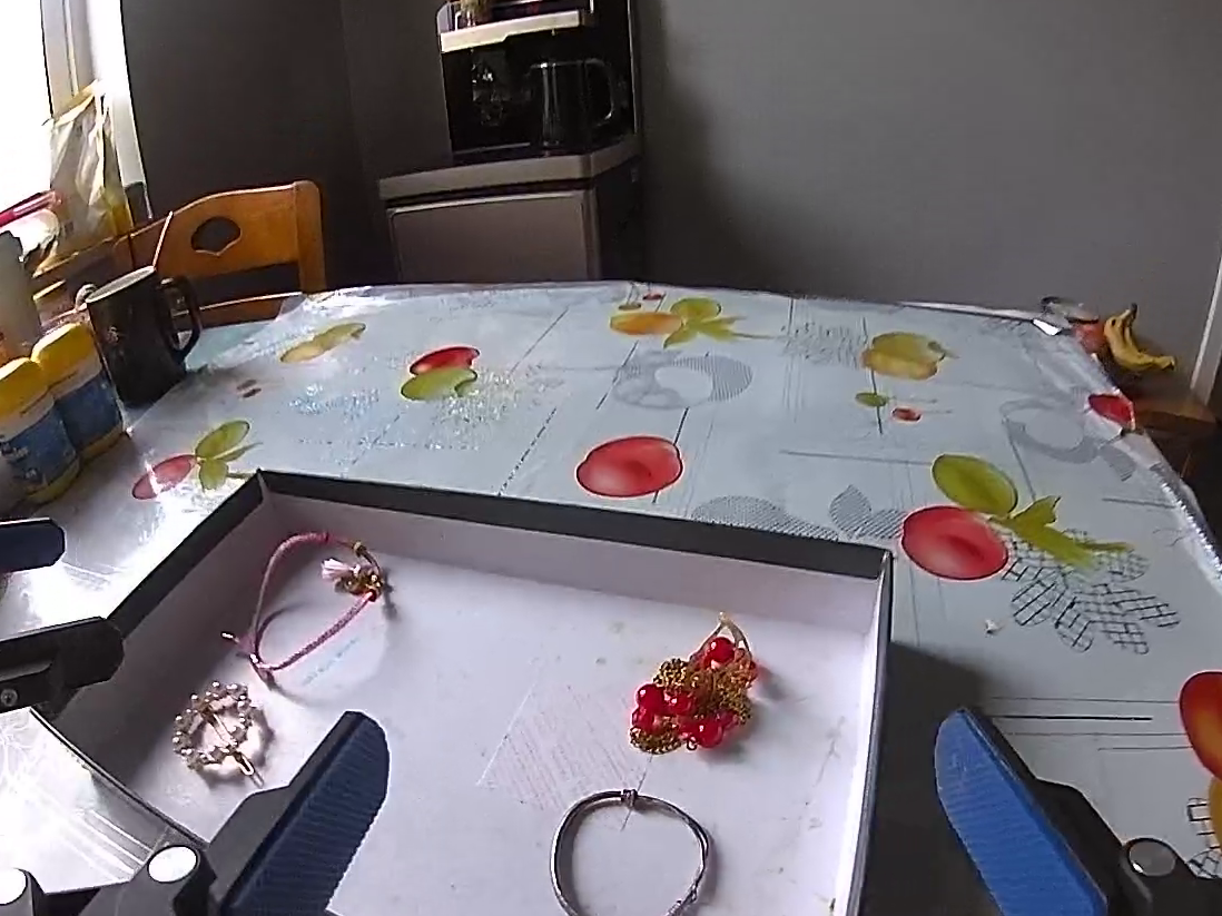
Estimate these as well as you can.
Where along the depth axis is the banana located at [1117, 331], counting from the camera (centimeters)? 90.8 cm.
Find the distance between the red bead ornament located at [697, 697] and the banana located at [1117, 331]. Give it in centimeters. Roughly 108.9 cm in a straight line.
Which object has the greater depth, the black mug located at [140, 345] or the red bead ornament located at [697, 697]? That would be the black mug.
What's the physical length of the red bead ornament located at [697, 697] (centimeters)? It measures roughly 5.0 cm.
